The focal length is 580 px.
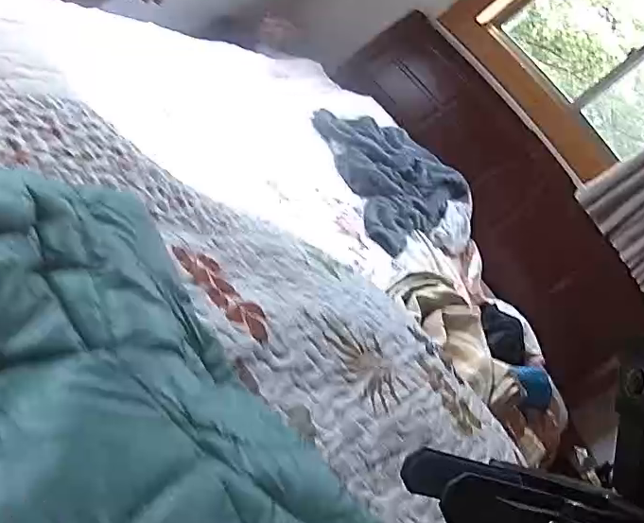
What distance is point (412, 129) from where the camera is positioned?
2.48 m

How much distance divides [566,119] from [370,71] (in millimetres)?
883

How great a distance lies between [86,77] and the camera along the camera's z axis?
1.22 m

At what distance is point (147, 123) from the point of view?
1.27m

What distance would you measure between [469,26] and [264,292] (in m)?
2.38

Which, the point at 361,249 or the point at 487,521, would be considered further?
the point at 361,249

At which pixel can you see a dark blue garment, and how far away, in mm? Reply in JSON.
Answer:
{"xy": [392, 171], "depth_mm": 1977}

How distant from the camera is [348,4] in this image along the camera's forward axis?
8.818ft

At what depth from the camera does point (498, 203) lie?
7.650ft

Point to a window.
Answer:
[637, 30]

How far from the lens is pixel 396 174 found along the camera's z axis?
1.98m

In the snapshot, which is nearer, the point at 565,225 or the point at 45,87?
the point at 45,87

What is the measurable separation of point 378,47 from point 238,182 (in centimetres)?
148.7

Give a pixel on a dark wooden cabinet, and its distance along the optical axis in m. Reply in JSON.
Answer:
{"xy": [505, 171], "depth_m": 2.325}

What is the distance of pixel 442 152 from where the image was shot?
243.1 cm

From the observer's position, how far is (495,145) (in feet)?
7.69

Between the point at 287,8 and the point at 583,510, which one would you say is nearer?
the point at 583,510

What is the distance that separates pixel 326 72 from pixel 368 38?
0.27 m

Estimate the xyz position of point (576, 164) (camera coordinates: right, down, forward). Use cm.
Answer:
(107.6, -45.6, 230.0)

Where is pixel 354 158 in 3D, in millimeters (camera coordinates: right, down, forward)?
(108, -343, 1903)
